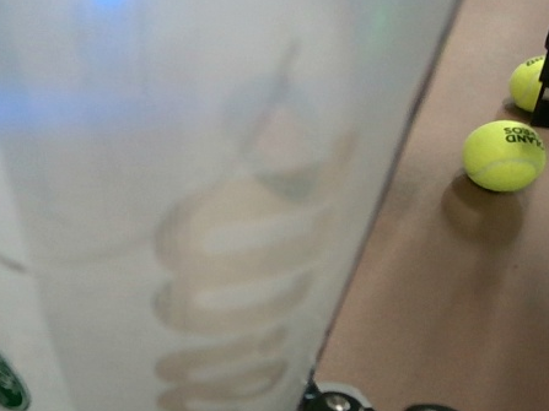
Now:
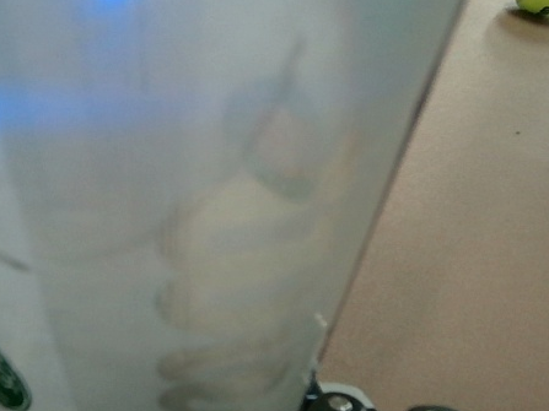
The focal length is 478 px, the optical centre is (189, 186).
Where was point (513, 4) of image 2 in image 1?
[510, 98]
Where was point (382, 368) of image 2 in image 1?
out of view
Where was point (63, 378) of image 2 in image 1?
moved
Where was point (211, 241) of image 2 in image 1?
moved
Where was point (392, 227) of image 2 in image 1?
[409, 385]
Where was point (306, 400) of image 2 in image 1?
on the gripper
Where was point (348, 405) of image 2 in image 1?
on the gripper
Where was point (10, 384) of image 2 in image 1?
on the gripper
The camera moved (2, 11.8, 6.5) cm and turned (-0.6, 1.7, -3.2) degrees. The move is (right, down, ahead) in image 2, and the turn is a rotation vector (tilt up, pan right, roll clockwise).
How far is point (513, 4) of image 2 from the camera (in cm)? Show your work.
Same point in image 1: (510, 98)
Lens distortion: small
Corrected for the turn = (510, 98) rotated by (0.6, -1.7, 3.2) degrees = (495, 112)
Disparity in y = 112 - 4 = 108 px
Pixels from centre = 112 - 186 = -74 px
Depth = (focal length * move down - pixels from centre * move ahead) / disparity = (478 * 11.8 - (-74) * 6.5) / 108 = (5640.4 - (-481)) / 108 = 6121.4 / 108 = 56.7 cm
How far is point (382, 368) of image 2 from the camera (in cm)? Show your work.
Same point in image 1: out of view, so can't triangulate
Depth by eye: about 19.9 cm
